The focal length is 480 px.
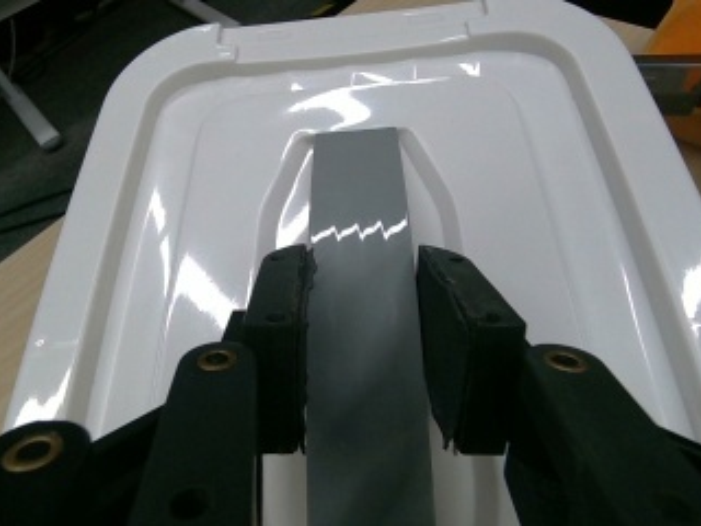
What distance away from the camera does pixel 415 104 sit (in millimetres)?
148

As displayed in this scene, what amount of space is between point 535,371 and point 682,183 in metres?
0.079

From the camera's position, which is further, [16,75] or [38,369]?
[16,75]

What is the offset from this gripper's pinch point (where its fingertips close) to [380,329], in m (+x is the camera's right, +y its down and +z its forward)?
(0.003, 0.006, -0.019)

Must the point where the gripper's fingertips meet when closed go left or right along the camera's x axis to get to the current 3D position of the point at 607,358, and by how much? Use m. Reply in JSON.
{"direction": "right", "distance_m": 0.051}

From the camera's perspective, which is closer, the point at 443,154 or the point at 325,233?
the point at 325,233

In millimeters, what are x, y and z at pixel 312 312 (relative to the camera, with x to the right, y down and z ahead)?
(-8, 10, 97)

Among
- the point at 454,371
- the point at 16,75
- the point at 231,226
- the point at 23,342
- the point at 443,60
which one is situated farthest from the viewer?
the point at 16,75

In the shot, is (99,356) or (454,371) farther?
(99,356)

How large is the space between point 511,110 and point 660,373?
8.2 centimetres

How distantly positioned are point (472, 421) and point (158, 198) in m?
0.109

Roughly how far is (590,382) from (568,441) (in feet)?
0.042

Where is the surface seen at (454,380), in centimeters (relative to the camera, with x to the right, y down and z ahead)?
(1.7, 1.9, 7.8)

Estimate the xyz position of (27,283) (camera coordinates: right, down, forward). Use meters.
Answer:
(-0.259, 0.017, 0.363)

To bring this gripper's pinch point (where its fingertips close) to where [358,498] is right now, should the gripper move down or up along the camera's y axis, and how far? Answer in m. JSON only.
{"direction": "down", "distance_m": 0.033}

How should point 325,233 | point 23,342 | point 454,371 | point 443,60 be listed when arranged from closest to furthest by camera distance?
point 454,371 < point 325,233 < point 443,60 < point 23,342

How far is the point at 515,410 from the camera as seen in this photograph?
7.5 centimetres

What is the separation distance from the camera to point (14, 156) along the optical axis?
1.467 m

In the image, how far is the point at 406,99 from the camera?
15.0 centimetres

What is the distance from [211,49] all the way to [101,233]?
0.080m

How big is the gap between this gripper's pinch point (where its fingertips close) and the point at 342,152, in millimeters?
37

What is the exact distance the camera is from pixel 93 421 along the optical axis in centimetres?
9.9

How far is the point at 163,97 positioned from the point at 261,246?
0.073m

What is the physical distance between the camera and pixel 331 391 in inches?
3.53

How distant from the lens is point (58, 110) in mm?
1588

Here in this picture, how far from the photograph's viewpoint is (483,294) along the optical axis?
8.2 cm

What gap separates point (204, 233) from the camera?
0.131 m
